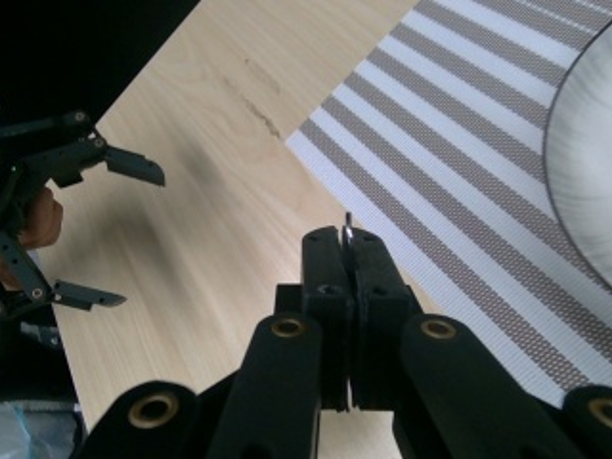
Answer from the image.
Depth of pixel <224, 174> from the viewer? 32.6 cm, roughly.
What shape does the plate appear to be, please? The plate appears to be round, though only part of it is in view.
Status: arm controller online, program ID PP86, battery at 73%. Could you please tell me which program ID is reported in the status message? The reported program ID is PP86.
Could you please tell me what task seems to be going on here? Setting a table
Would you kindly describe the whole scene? A black gripper with brass-coloured fittings is closed around a thin, shiny object above a light wooden table. A striped grey and white placemat with part of a white plate on it is at the right. On the left, a second black gripper is open, with part of a person's hand visible behind its jaws.
